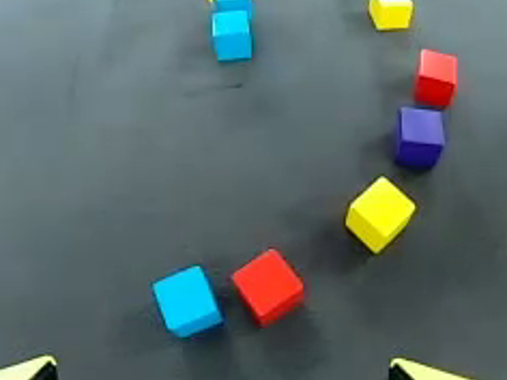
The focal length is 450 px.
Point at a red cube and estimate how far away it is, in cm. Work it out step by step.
Pixel: (269, 286)
Edge pixels: (252, 260), (286, 312)
Size in the image = √((286 − 252)² + (312 − 260)²) = 62 px
True size ≈ 3.6 cm
Depth = focal length × true size / size in the image = 450 × 3.6 / 62 = 26.1 cm
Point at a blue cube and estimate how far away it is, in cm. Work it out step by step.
Pixel: (187, 303)
Edge pixels: (175, 273), (198, 331)
Size in the image = √((198 − 175)² + (331 − 273)²) = 62 px
True size ≈ 3.6 cm
Depth = focal length × true size / size in the image = 450 × 3.6 / 62 = 26.1 cm
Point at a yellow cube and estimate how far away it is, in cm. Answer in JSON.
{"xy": [379, 213], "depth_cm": 26.1}
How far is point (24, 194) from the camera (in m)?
0.340
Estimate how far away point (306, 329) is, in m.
0.264
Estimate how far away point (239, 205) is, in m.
0.311
